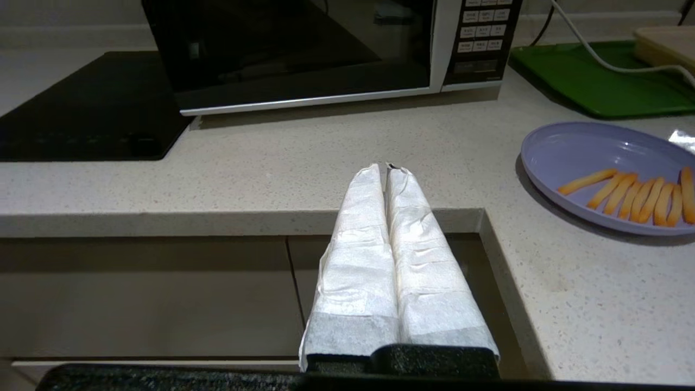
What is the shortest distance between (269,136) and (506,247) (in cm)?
33.8

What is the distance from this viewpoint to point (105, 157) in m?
0.454

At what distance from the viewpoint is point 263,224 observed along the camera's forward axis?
390mm

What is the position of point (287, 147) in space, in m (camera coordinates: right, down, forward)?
(-0.084, -0.065, 0.476)

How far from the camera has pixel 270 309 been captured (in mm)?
534

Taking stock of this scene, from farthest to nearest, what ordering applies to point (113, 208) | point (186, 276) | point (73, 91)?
point (73, 91)
point (186, 276)
point (113, 208)

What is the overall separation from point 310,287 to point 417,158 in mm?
236

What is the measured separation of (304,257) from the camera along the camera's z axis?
1.518 ft

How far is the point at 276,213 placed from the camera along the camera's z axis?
1.252ft

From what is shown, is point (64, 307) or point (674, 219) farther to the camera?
point (64, 307)

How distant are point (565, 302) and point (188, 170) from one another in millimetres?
427

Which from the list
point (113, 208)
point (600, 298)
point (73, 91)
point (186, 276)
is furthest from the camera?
point (73, 91)

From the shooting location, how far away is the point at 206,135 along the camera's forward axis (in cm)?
49.9

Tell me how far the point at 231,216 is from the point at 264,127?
0.180 meters

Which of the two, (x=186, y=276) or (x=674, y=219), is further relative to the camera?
(x=186, y=276)

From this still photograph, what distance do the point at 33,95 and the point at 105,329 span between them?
1.440 ft

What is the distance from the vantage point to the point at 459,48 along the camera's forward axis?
0.494 m

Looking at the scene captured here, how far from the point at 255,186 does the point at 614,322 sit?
0.368m

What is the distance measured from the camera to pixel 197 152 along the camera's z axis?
0.468 meters

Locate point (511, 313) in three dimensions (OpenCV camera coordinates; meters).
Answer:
(0.143, 0.105, 0.308)

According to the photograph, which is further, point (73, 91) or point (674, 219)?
point (73, 91)

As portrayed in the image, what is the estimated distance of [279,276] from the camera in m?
0.482

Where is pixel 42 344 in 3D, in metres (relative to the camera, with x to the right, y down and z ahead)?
(-0.550, 0.267, 0.619)
